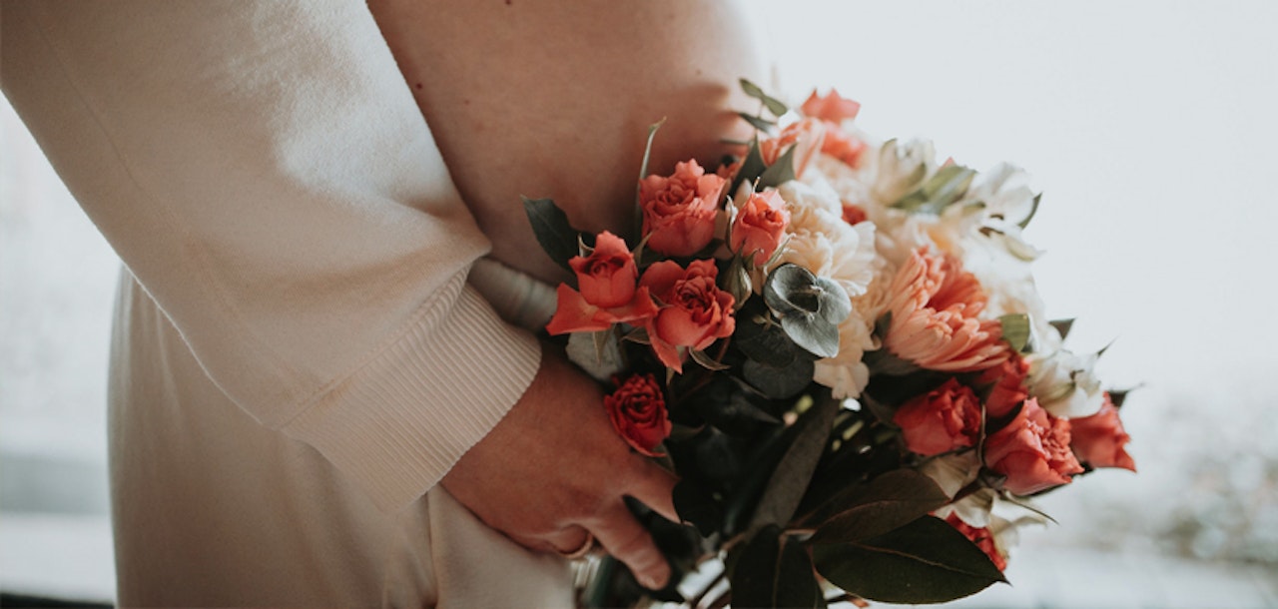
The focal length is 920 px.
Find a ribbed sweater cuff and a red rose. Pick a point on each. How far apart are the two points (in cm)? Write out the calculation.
Ribbed sweater cuff: pixel (423, 398), depth ≈ 43.0 cm
Red rose: pixel (602, 292), depth ≈ 37.6 cm
Gap in the image plane ≈ 9.9 cm
Depth gap = 43.0 - 37.6 = 5.4 cm
Straight-line distance = √(gap in the image plane² + depth gap²) = √(9.9² + 5.4²) = 11.3 cm
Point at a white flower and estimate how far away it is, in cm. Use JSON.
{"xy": [1066, 383], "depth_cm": 43.8}
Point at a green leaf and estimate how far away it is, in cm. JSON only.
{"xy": [911, 564], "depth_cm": 41.3}
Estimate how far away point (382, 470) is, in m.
0.437
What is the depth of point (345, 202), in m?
0.397
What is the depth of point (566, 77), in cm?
45.7
